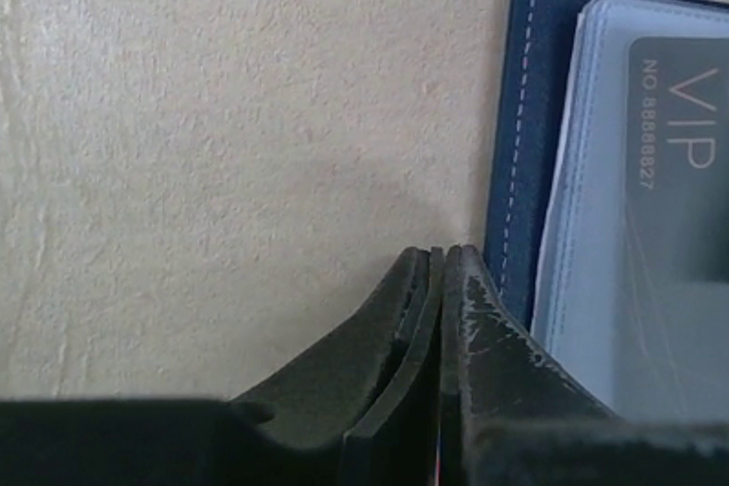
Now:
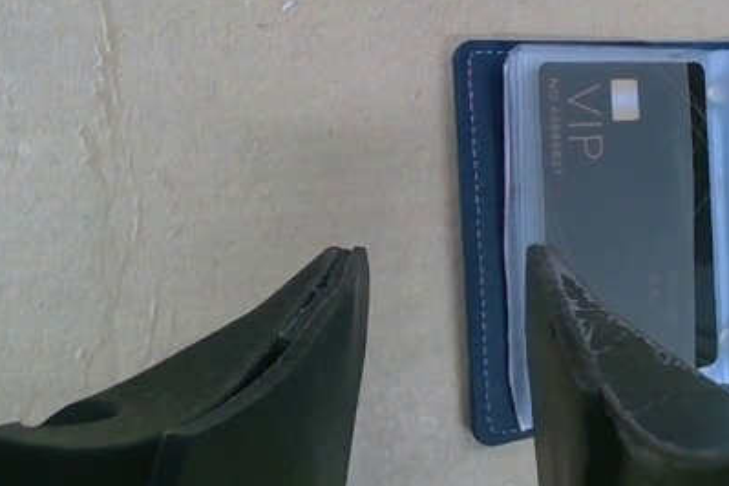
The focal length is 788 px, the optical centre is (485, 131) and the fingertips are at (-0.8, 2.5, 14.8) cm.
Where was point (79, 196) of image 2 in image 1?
out of view
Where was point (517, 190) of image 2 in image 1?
[571, 187]
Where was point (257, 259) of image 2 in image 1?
[203, 296]
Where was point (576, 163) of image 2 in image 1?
[673, 173]
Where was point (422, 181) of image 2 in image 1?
[430, 204]
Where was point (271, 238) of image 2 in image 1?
[223, 269]
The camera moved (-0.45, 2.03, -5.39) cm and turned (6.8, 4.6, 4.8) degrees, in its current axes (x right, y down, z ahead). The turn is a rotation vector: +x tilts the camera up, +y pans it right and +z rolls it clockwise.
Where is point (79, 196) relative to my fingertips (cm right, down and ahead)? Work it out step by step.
Match in image 1: out of view, so can't triangulate
Estimated depth ~ 17.4 cm
Right of the camera = (x - centre x) * depth / focal length = (79 - 485) * 17.4 / 788 = -9.0 cm
Down from the camera = (y - centre y) * depth / focal length = (196 - 131) * 17.4 / 788 = 1.4 cm
Offset = (right, down, depth) - fingertips = (-9.0, 1.4, 17.4) - (-0.8, 2.5, 14.8) = (-8.2, -1.1, 2.6) cm
Between the fingers? no
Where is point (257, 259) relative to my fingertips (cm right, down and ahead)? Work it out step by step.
Match in image 1: (203, 296)
Lens distortion: small
With the camera's turn undone = (203, 296) rotated by (-6.8, -4.6, -4.8) degrees = (138, 432)
Parallax in y = 432 - 259 = 173 px
Pixels from centre = 432 - 131 = 301 px
Depth = (focal length * move down - pixels from centre * move ahead) / parallax = (788 * 2.03 - 301 * (-5.39)) / 173 = (1599.64 - (-1622.39)) / 173 = 3222.03 / 173 = 18.6 cm
Right of the camera = (x - centre x) * depth / focal length = (257 - 485) * 18.6 / 788 = -5.4 cm
Down from the camera = (y - centre y) * depth / focal length = (259 - 131) * 18.6 / 788 = 3.0 cm
Offset = (right, down, depth) - fingertips = (-5.4, 3.0, 18.6) - (-0.8, 2.5, 14.8) = (-4.6, 0.5, 3.8) cm
Between the fingers? no
